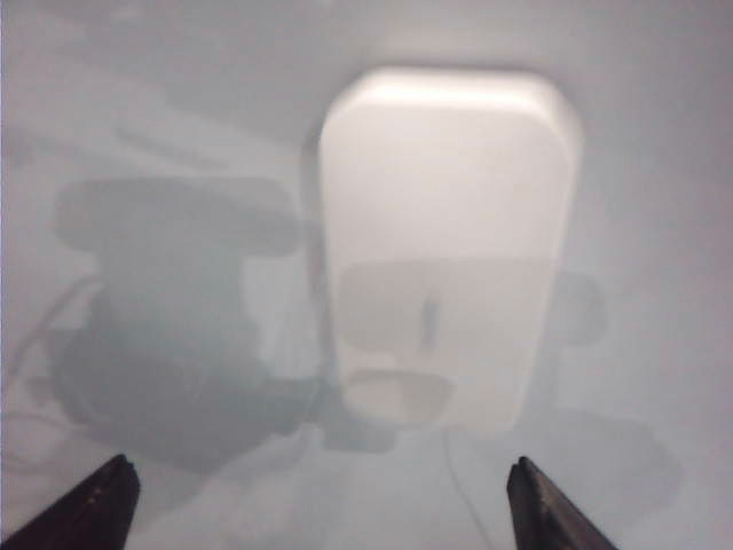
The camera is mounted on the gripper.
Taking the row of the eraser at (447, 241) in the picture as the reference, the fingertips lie below it.
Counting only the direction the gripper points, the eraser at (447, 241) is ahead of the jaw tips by 0.068 meters.
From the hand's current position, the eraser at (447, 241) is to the right.
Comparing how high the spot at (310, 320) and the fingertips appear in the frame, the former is higher.
